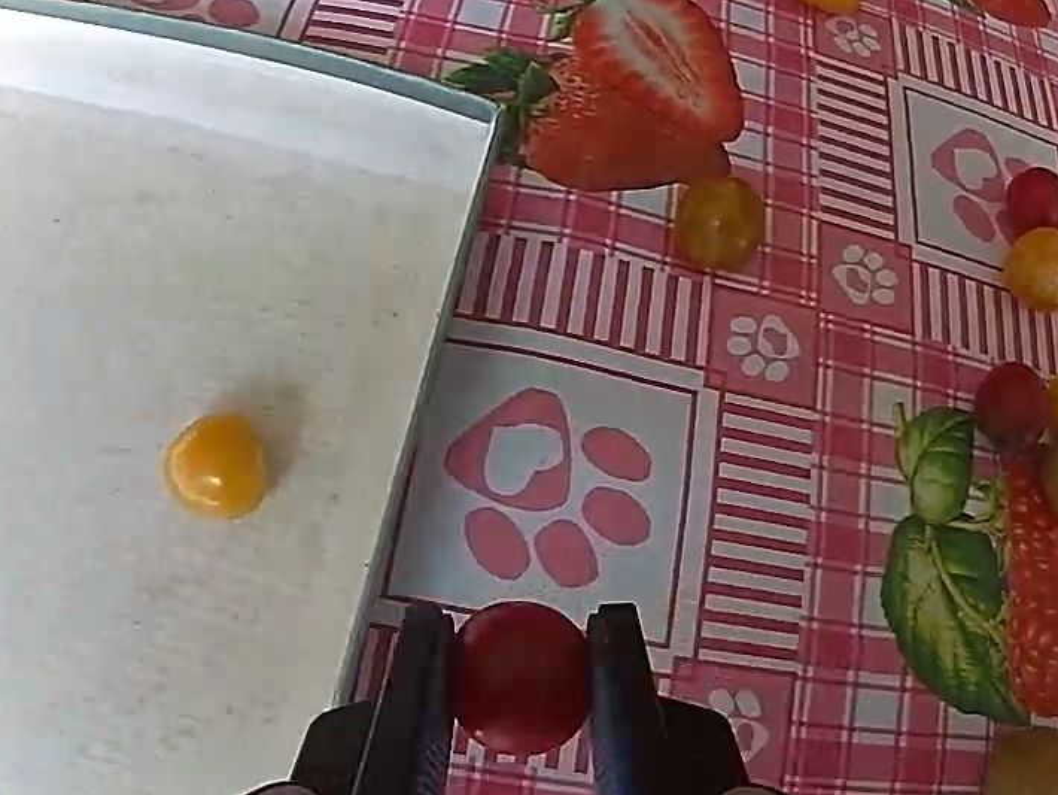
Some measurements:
The yellow fruit at (218,458) would end up on which side, right or left, if the picture were turned through 360°?
Answer: left
To tow the yellow tomato at (716,222) toward the nearer side edge of the picture, do you pull it left?
Answer: no
Switching sharp focus from the yellow tomato at (716,222) to the red cherry tomato at (516,680), should the focus distance move nearer or farther?
Answer: nearer
Should I tell a person facing the camera to turn to their right from the yellow fruit at (218,458) to find the yellow tomato at (716,222)?
Answer: no
Treating the image as a 2D array with row 0 at the bottom, is the yellow tomato at (716,222) in a higher-numbered row than the yellow fruit at (218,458)?
Answer: yes
If you convert top-origin pixel y to y-up coordinates using y' = height - y, which has the smaller y', the yellow fruit at (218,458) or the yellow tomato at (716,222)?
Answer: the yellow fruit
